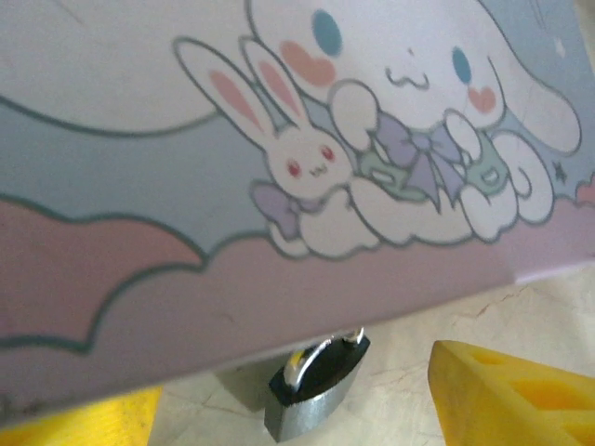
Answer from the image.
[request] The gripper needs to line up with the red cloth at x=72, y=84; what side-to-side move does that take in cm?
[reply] The camera can't see the red cloth from here.
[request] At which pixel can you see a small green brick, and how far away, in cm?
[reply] This photo doesn't show any small green brick.
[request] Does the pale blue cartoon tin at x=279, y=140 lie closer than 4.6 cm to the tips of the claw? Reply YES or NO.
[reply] NO
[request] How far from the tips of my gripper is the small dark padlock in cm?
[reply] about 1.7 cm
